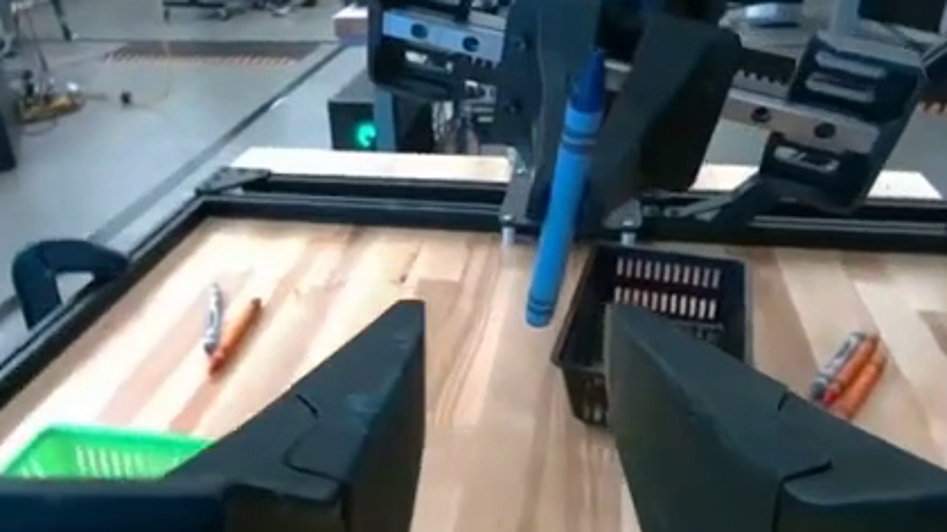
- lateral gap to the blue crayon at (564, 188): right: 17 millimetres
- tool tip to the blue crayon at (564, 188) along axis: 79 millimetres
